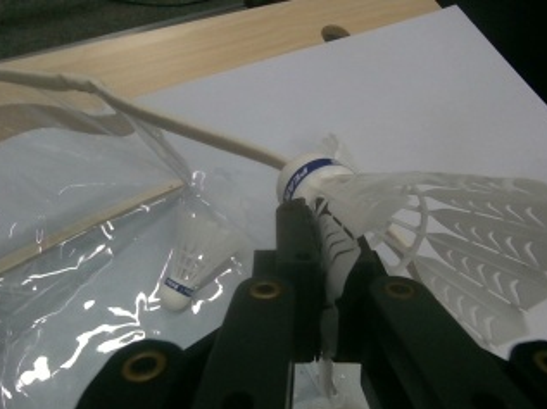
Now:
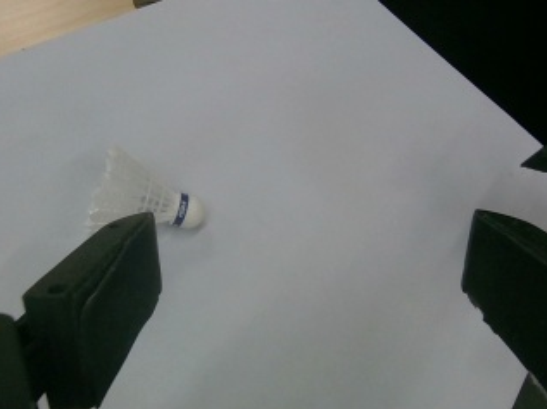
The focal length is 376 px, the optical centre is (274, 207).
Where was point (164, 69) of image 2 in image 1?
[348, 88]
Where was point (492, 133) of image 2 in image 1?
out of view
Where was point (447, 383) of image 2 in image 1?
hidden
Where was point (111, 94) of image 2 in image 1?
[314, 99]
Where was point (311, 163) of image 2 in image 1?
[444, 172]
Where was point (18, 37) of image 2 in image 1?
[251, 50]
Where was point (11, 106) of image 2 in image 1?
[256, 97]
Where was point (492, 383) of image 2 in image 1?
out of view
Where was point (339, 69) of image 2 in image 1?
[468, 106]
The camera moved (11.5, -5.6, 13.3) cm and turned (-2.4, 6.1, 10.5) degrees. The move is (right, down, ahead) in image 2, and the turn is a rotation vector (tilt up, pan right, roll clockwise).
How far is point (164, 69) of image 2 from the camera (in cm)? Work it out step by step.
Match in image 1: (348, 88)
Lens distortion: small
With the camera's turn undone = (348, 88) rotated by (2.4, -6.1, -10.5) degrees = (284, 64)
Parallax in x = 284 - 164 = 120 px
Pixels from centre = 284 - 274 = 10 px
Depth = (focal length * move right - pixels from centre * move ahead) / parallax = (376 * 11.5 - 10 * 13.3) / 120 = (4324 - 133) / 120 = 4191 / 120 = 34.9 cm
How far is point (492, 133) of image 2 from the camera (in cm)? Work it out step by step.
Match in image 1: out of view, so can't triangulate
Estimated depth ≈ 44.5 cm
